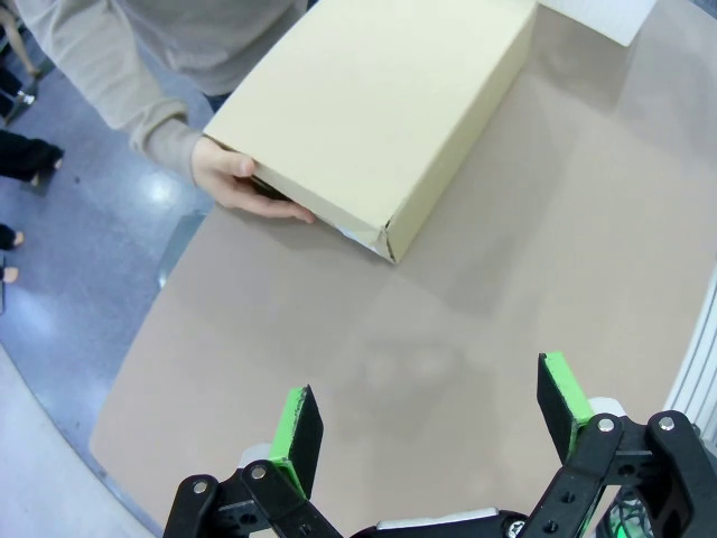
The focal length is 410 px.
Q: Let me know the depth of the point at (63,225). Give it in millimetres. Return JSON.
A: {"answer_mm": 1655}
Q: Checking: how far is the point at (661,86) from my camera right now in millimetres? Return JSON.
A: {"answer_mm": 433}
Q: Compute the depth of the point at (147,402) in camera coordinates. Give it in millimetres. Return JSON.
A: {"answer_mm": 453}
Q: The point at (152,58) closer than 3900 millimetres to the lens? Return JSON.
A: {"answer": true}
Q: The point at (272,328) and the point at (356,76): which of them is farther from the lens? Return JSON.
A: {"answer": "point at (272,328)"}
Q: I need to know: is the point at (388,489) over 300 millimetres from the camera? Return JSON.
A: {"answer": true}
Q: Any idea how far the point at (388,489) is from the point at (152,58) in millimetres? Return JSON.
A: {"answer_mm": 2158}
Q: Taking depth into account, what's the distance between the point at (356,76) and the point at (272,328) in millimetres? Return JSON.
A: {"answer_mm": 282}
